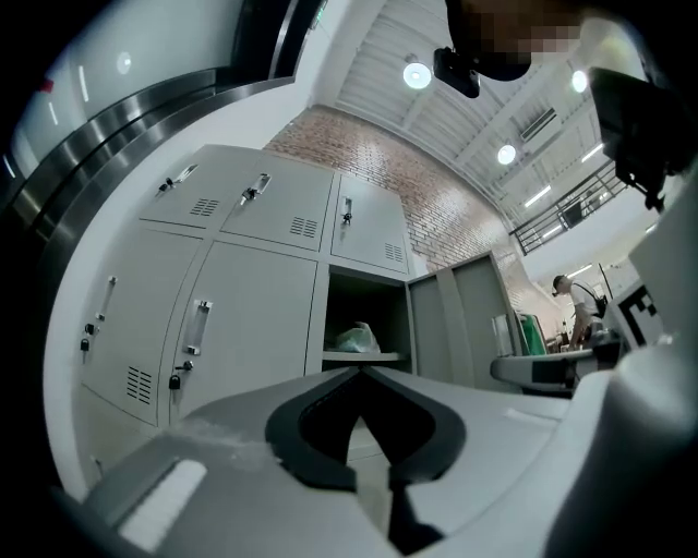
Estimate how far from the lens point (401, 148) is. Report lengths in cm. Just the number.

226.8

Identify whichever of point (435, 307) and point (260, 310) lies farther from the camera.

point (435, 307)

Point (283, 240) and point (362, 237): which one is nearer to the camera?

point (283, 240)

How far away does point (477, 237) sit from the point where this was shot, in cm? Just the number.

189.3

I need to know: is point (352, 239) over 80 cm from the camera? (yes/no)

No

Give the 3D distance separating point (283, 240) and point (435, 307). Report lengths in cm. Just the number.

43.2

